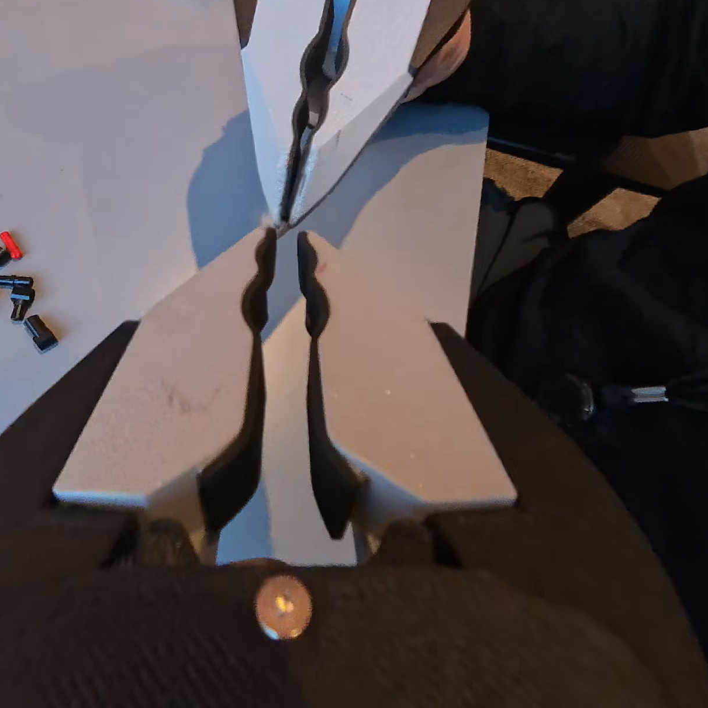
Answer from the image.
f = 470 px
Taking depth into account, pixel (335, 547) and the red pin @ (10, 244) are 8.2 inches apart.
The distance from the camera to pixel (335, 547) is 9.2 inches.
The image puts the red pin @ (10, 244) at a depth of 7.8 inches.
